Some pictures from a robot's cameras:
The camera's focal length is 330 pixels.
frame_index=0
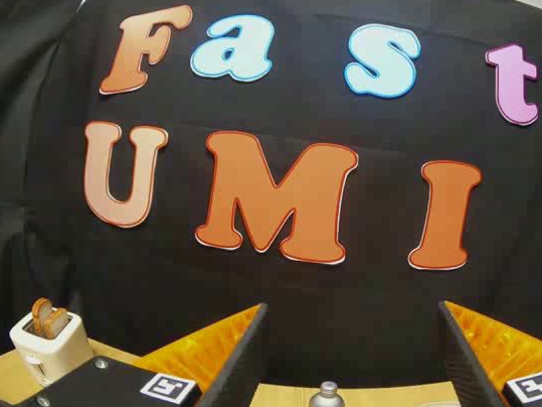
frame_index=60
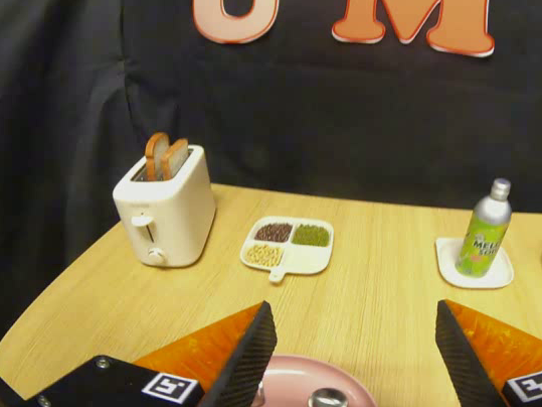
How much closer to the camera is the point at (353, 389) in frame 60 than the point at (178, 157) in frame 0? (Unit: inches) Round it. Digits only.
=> 18
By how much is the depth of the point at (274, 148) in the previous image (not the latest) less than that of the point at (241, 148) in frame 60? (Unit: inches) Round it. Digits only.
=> 6
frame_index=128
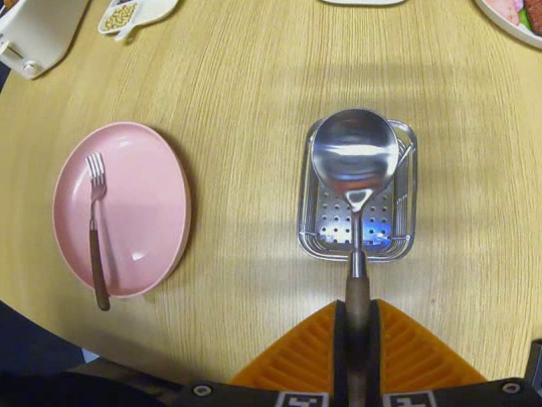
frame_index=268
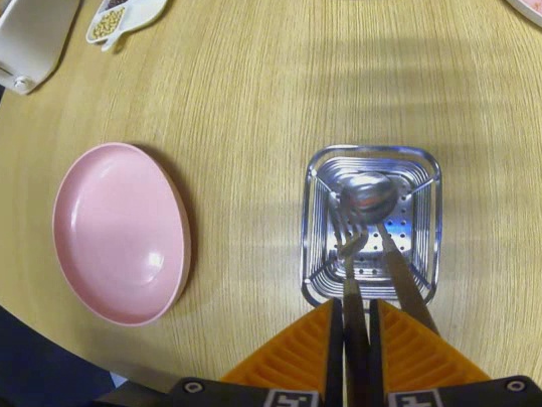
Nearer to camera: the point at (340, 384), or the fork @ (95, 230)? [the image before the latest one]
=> point at (340, 384)
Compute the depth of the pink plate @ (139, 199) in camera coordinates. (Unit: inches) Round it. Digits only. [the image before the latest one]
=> 14
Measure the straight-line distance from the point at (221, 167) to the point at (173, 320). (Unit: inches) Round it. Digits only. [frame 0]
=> 19
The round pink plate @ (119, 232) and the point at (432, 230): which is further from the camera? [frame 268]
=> round pink plate @ (119, 232)
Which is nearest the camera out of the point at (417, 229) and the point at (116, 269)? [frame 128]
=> point at (417, 229)
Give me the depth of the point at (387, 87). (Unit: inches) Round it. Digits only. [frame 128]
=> 12
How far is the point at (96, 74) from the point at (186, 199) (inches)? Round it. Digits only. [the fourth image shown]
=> 11
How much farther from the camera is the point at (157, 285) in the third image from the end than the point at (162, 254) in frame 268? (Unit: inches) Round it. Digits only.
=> 8
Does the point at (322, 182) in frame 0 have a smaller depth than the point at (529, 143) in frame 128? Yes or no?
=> no
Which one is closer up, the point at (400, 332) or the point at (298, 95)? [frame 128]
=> point at (400, 332)
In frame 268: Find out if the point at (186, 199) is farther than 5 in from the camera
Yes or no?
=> yes
